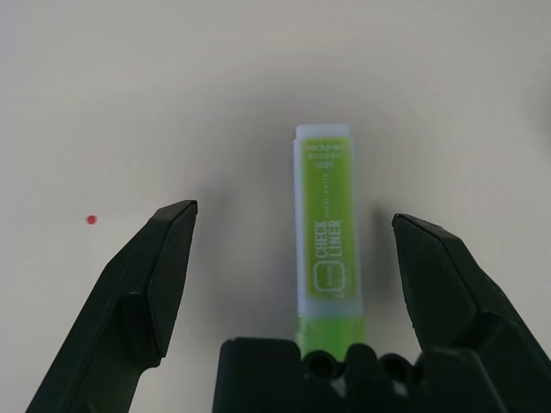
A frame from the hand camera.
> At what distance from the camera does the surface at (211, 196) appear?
14.9 cm
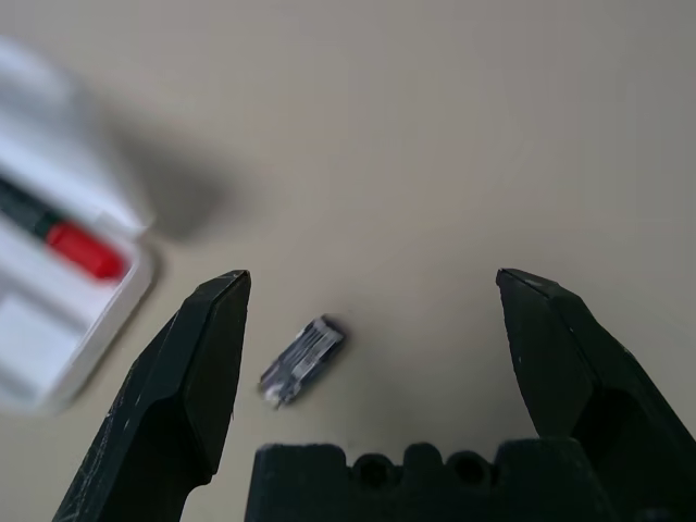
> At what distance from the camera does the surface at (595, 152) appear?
20.5 cm
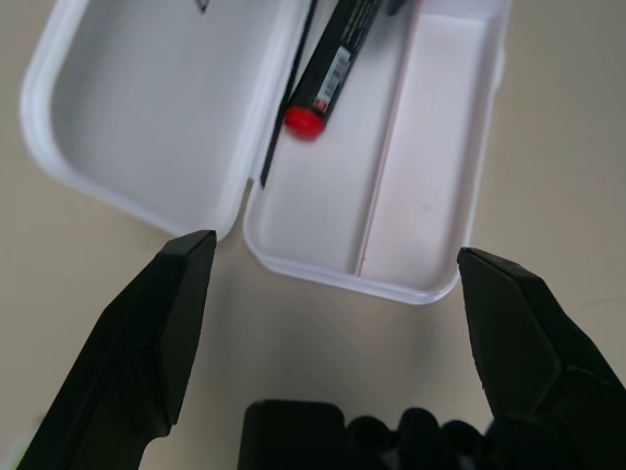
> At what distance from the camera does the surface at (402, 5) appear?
18.7 cm
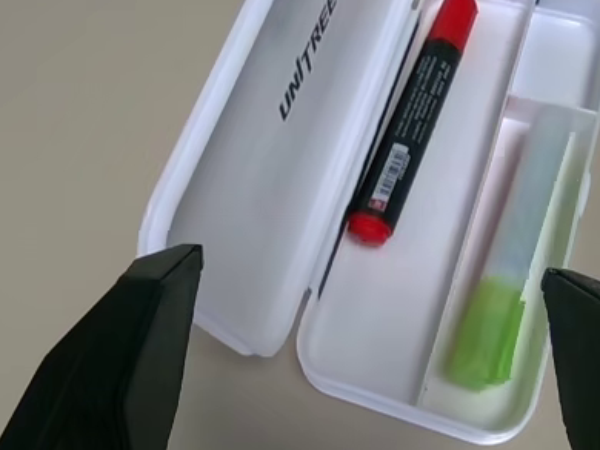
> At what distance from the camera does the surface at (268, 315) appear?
20.8 cm
